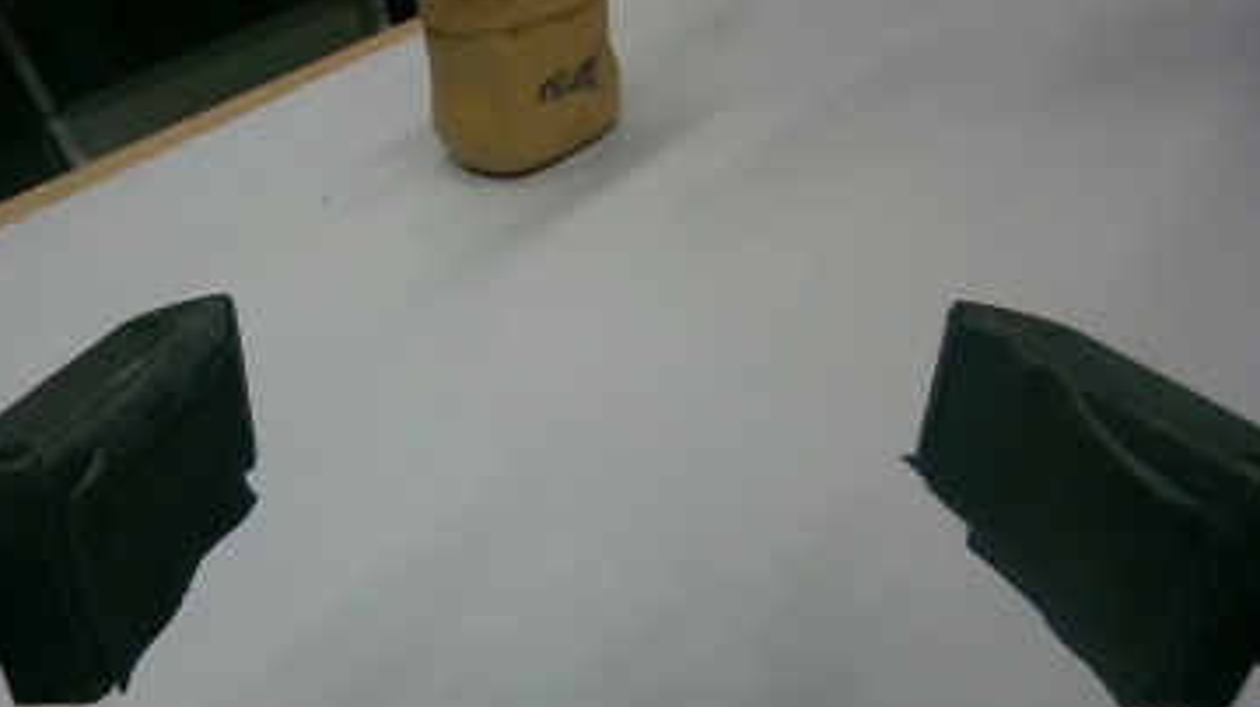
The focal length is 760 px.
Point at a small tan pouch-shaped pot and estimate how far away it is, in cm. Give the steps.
Position in the image: (523, 68)
Opposite edges: (430, 72), (610, 47)
Size in the image = √((610 − 430)² + (72 − 47)²) = 182 px
Real size ≈ 7.6 cm
Distance = focal length × real size ÷ size in the image = 760 × 7.6 ÷ 182 = 31.7 cm
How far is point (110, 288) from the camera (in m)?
0.315
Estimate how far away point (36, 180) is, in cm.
147.9
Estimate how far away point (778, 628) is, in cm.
15.5
